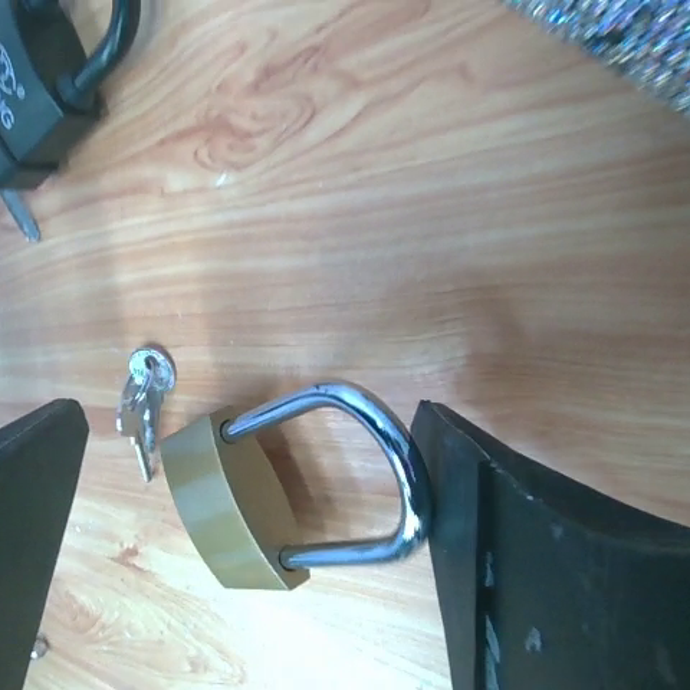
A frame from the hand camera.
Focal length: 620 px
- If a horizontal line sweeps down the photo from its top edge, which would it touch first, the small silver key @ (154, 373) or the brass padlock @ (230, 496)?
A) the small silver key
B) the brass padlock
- A) the small silver key
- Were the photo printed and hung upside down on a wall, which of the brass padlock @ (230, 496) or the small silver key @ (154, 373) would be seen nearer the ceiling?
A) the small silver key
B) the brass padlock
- B) the brass padlock
